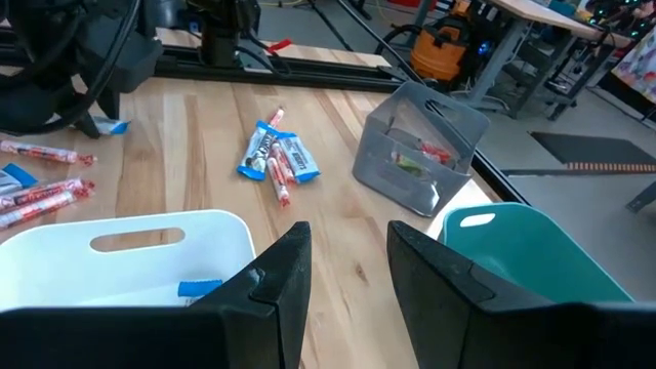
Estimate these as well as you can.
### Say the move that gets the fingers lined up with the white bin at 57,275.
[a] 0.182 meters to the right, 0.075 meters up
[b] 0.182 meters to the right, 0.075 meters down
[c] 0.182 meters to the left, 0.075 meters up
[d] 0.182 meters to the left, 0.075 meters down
d

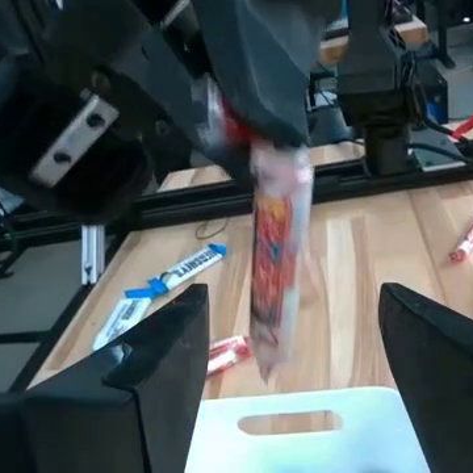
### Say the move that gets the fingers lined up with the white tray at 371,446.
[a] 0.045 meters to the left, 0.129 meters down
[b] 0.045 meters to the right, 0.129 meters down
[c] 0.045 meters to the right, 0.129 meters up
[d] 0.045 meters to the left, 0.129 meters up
b

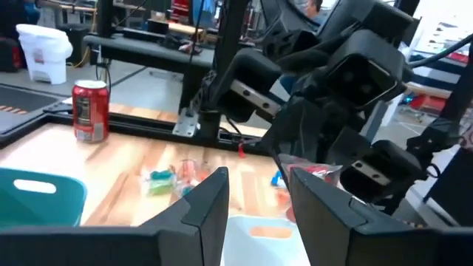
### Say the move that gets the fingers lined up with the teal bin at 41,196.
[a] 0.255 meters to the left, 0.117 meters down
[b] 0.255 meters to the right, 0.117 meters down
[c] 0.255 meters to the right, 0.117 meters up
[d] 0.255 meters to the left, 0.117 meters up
a

